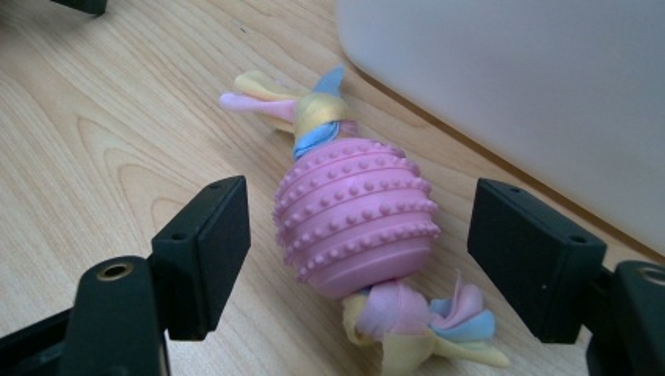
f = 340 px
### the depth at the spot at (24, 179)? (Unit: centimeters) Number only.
17

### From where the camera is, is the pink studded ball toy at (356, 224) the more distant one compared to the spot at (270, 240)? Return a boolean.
false

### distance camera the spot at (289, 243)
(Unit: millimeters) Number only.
94

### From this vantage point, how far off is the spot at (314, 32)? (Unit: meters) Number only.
0.21

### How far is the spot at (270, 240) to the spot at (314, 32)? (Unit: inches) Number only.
5

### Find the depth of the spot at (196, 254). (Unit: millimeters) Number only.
69

